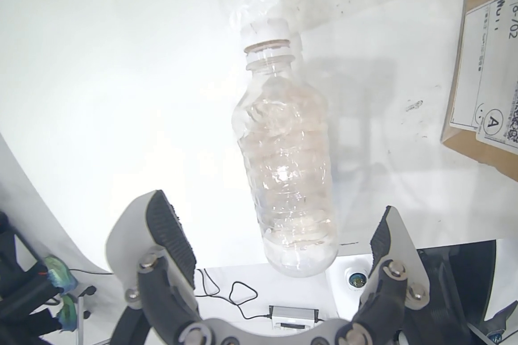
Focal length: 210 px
* **the bottle width, estimated:** 6.1 centimetres
* **the bottle longest dimension:** 17.4 centimetres
